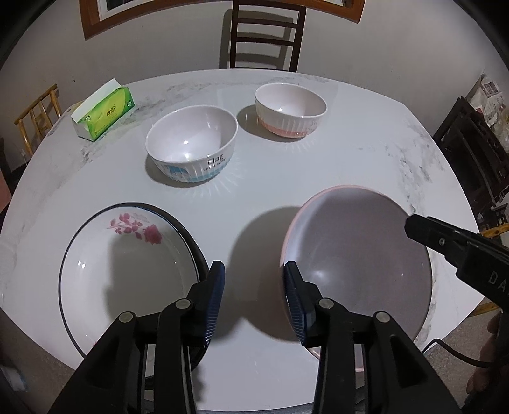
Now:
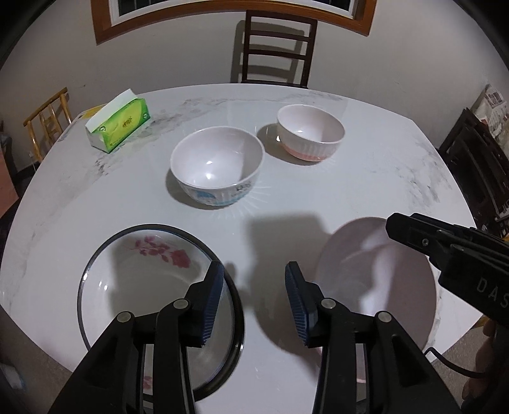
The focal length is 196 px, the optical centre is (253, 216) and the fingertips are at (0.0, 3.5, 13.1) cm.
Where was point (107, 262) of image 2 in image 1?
[85, 242]
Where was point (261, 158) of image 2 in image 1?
[235, 131]
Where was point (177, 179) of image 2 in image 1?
[152, 157]
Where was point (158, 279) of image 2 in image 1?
[132, 257]
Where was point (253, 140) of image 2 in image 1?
[229, 116]
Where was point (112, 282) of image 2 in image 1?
[89, 261]
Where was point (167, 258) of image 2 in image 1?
[140, 235]
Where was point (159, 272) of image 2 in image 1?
[133, 250]
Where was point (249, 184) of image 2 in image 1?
[222, 157]
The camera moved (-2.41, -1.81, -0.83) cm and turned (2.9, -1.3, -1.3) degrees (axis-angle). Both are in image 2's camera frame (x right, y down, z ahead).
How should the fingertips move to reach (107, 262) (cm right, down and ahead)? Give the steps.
In image 1: (85, 242)
Lens distortion: too large to triangulate
Depth by eye ≈ 17.0 cm
Right of the camera ≈ -16.4 cm
Down from the camera ≈ 5.2 cm
From the fingertips = (right, down, depth) − fingertips = (-16.4, 5.2, 17.0) − (0.0, 3.5, 13.1) = (-16.4, 1.7, 3.9) cm
Is that point where the fingertips would close? no
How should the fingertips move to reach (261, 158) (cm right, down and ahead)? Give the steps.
In image 1: (235, 131)
Lens distortion: too large to triangulate
Depth by eye ≈ 22.1 cm
Right of the camera ≈ 1.0 cm
Down from the camera ≈ -6.8 cm
From the fingertips = (right, down, depth) − fingertips = (1.0, -6.8, 22.1) − (0.0, 3.5, 13.1) = (1.0, -10.3, 9.0) cm
Is that point where the fingertips would close? no
